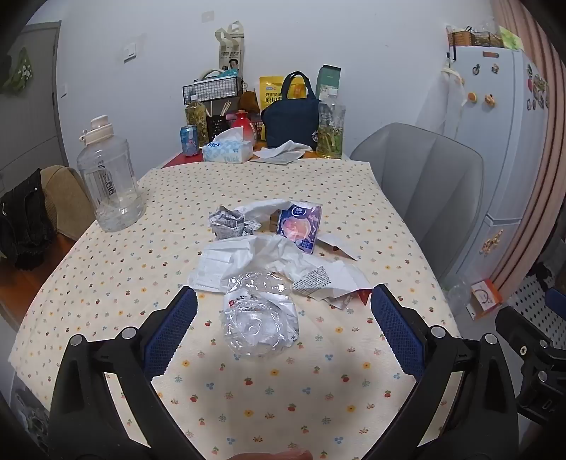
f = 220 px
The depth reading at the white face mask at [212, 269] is 0.229 meters.
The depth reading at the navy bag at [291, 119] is 0.676 meters.
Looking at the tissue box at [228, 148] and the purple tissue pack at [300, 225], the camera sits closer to the purple tissue pack.
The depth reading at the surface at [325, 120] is 0.607 meters.
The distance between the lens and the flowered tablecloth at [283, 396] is 0.149 meters.
